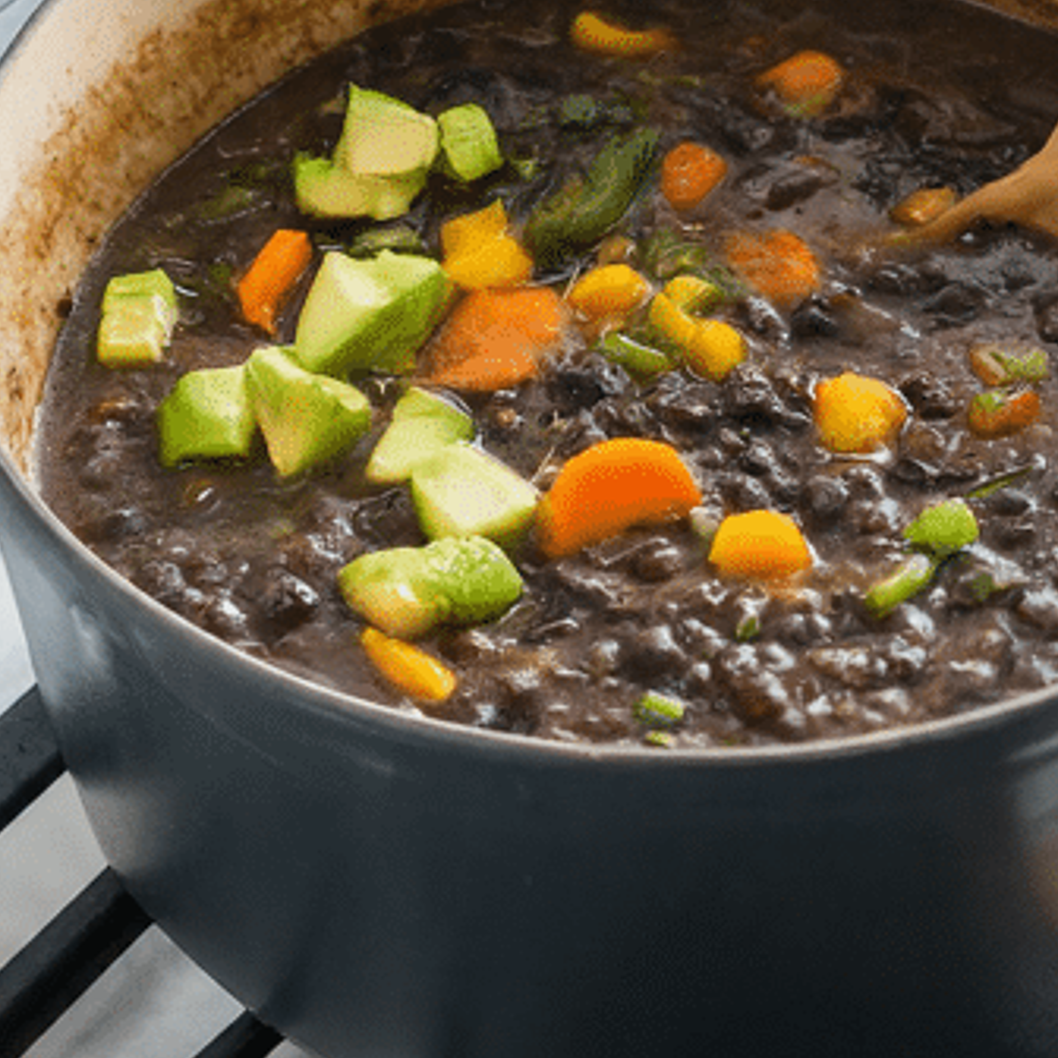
how far between the diced carrot at pixel <615, 492> and the black bean soup at pixel <691, 366>

0.039 m.

Before I go further, how long is the diced carrot at pixel <615, 492>?

0.026 m.

What's the camera depth reading for the black bean soup?

0.575 m.

